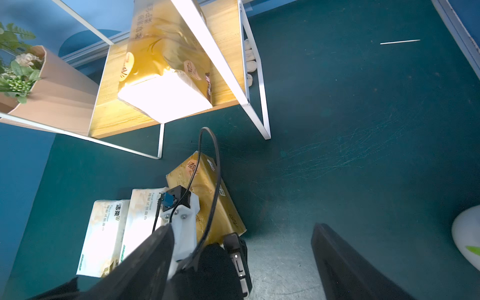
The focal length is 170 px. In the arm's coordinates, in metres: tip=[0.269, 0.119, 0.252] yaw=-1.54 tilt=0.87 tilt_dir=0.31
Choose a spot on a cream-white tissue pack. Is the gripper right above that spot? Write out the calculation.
Cream-white tissue pack: pixel (105, 229)
Spot straight below the gripper: (281, 220)
Gap right in the picture ~ -0.368 m
Gap up in the picture ~ -0.022 m
Picture right, in the arm's axes = (cos(yaw), sin(yaw)) = (cos(-1.54), sin(-1.54)) = (0.031, -1.000)
Picture up, in the arm's axes = (-sin(yaw), cos(yaw)) = (1.000, 0.031)
Move = gap right * picture right + gap up * picture up = -0.368 * (0.031, -1.000) + (-0.022) * (1.000, 0.031) = (-0.033, 0.367) m
Goal = tip + move = (0.269, 0.119) + (-0.033, 0.367) = (0.236, 0.486) m
Length of the move = sqrt((-0.033)**2 + 0.367**2) = 0.368 m
Lined up (within 0.02 m)? 0.368 >= 0.02, so no
